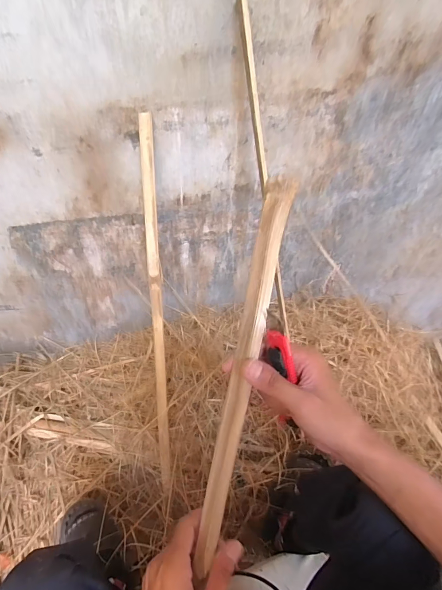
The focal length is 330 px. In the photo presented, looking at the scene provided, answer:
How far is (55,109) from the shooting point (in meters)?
0.633

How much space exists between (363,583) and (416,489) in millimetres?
199

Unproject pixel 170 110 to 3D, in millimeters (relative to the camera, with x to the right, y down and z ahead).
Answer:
(-102, -320, 669)

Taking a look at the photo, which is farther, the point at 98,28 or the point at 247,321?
the point at 98,28

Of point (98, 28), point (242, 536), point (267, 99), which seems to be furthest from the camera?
point (242, 536)

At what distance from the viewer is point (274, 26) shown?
24.40 inches

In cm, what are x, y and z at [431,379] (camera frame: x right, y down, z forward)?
(56.0, 25.0, 95.9)

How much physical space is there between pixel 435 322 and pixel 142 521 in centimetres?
109.0

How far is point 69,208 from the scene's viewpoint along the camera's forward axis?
0.760 metres

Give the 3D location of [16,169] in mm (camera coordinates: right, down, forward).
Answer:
(-429, -249, 684)

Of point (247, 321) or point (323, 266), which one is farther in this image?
point (323, 266)

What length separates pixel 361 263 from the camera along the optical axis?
98.0 centimetres

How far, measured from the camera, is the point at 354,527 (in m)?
0.421

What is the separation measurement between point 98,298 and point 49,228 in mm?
246

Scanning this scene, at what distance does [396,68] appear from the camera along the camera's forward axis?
2.246 feet

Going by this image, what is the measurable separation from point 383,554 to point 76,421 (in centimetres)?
76.2

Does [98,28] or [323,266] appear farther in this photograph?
[323,266]

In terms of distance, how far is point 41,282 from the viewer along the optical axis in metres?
0.882

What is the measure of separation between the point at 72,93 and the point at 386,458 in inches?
28.46

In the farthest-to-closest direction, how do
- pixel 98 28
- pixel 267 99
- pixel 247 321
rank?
pixel 267 99, pixel 98 28, pixel 247 321

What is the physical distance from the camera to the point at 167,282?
929mm

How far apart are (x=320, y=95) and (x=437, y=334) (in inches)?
33.94

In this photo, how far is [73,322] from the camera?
1.006 meters
